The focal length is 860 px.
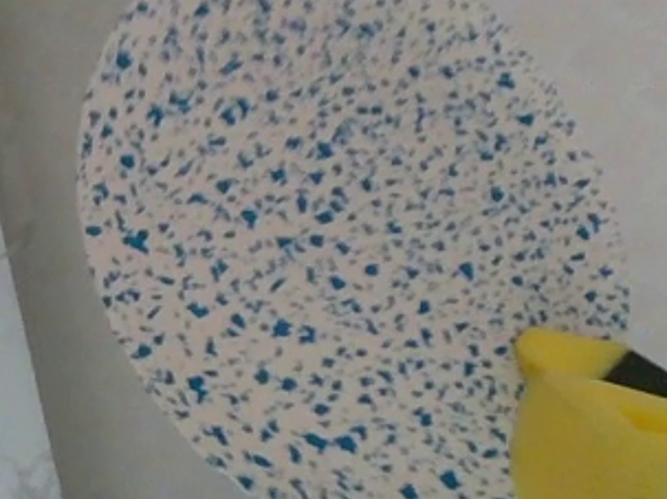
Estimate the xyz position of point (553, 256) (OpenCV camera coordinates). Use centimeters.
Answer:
(9.2, 0.2, 38.9)

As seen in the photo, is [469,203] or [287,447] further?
[469,203]

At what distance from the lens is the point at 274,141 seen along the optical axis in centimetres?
34.1

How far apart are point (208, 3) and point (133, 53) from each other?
4.4cm

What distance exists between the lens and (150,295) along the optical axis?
28.9cm

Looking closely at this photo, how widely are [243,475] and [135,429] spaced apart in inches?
17.94

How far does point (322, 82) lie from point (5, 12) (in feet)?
1.447

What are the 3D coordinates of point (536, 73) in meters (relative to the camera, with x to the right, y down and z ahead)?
(0.090, -0.080, 0.401)

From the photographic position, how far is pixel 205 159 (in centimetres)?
32.0

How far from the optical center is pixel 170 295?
294 mm

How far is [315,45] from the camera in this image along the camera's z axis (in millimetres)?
358

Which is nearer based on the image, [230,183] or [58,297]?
[230,183]

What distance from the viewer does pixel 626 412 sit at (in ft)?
0.290

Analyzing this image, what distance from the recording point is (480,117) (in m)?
0.388

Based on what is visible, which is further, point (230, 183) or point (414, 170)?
point (414, 170)

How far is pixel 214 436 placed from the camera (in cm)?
28.4

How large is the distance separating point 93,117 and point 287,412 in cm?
12.2
